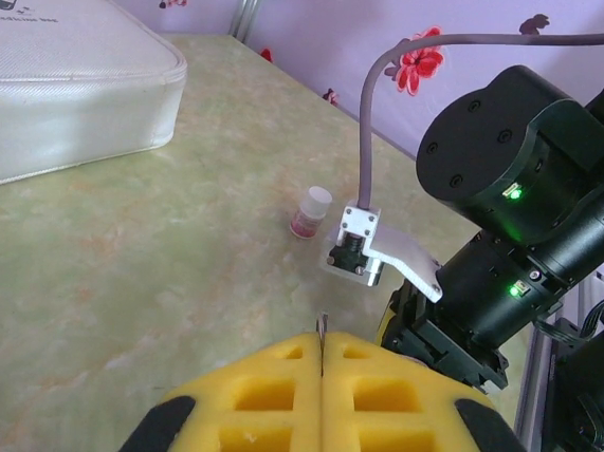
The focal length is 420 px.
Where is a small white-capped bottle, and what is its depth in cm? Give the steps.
Pixel: (304, 225)
Endpoints: (298, 236), (323, 189)
Size in the image = sqrt((323 - 298)^2 + (236 - 189)^2) = 53 px
Physical size: about 5.7 cm
Distance = focal length * physical size / size in the image = 420 * 5.7 / 53 = 45.2 cm
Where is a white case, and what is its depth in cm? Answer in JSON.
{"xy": [80, 85], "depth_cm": 33.3}
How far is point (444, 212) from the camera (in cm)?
61.7
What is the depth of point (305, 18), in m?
0.804
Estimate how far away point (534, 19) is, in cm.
61.6
